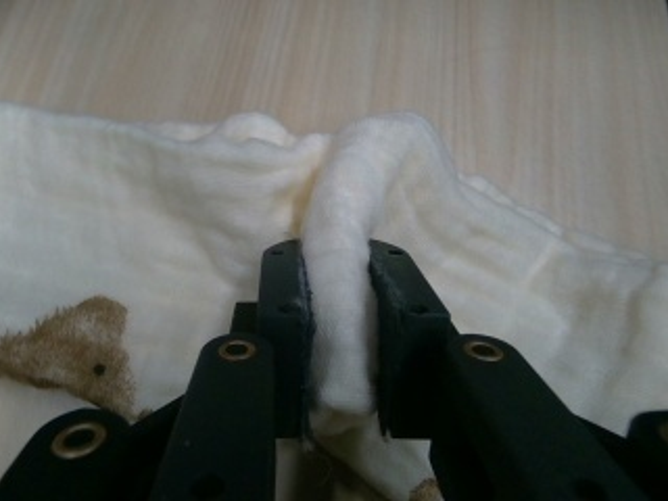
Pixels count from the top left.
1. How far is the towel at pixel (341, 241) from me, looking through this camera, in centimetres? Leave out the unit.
9.4
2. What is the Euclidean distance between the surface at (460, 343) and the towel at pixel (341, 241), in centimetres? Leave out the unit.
3.2
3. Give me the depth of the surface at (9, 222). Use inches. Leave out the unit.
3.7
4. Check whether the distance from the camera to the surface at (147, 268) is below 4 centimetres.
no
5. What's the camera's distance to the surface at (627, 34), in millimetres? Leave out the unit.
172
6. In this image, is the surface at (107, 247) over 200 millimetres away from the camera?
no
